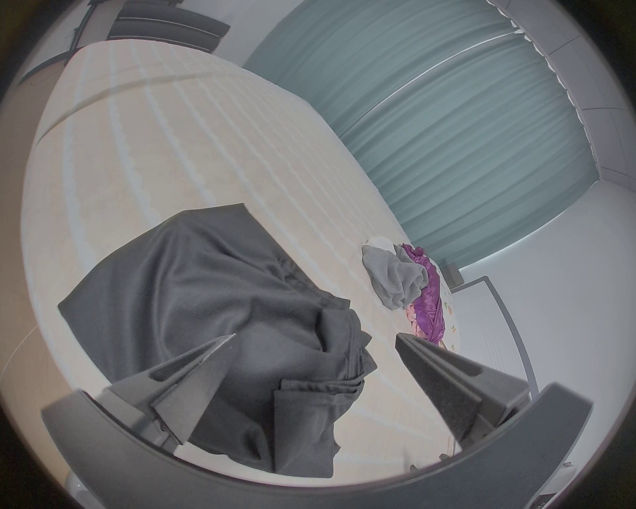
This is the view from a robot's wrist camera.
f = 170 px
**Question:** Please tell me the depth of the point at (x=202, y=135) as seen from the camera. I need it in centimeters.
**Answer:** 21.6 cm

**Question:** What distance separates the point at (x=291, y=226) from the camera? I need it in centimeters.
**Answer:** 28.4 cm

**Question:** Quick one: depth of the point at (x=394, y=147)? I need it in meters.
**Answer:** 1.216 m

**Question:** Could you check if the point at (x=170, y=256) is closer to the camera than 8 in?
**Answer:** Yep

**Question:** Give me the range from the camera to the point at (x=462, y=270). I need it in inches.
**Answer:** 54.0 in

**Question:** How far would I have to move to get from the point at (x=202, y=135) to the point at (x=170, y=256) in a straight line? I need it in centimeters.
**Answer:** 22.7 cm

